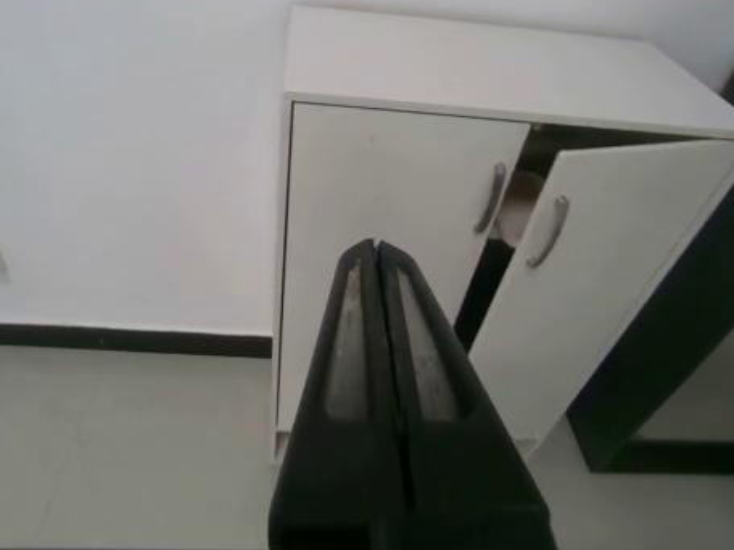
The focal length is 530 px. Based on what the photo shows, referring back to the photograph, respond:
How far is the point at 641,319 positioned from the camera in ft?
3.125

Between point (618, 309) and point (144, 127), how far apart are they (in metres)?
0.737

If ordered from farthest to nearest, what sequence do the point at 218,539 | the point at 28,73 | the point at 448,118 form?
the point at 218,539 → the point at 28,73 → the point at 448,118

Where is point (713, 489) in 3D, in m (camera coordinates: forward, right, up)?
(1.119, 0.716, -0.446)

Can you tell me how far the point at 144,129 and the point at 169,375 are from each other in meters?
0.533

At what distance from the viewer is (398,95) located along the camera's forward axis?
0.505 meters

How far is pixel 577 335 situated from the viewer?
0.772m

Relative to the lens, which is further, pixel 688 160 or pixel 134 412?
pixel 134 412

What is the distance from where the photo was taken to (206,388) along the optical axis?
107.4 centimetres

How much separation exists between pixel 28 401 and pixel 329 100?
914 mm

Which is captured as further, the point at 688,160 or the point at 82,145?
the point at 82,145

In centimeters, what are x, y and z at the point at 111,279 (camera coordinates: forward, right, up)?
(97.7, -49.2, -0.8)

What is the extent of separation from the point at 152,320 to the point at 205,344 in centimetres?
12.2

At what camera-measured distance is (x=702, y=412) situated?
95.4 cm

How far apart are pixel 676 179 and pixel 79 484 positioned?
1.038 m

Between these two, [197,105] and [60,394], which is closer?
[197,105]

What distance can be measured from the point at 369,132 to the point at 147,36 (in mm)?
395

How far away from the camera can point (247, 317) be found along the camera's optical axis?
1.079 meters

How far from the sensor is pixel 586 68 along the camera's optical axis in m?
0.643

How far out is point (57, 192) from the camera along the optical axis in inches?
33.03

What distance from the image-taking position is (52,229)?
0.887 metres

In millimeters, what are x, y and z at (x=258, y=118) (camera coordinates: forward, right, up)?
(784, -165, 237)

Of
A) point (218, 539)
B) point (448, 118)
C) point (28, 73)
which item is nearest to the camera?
point (448, 118)
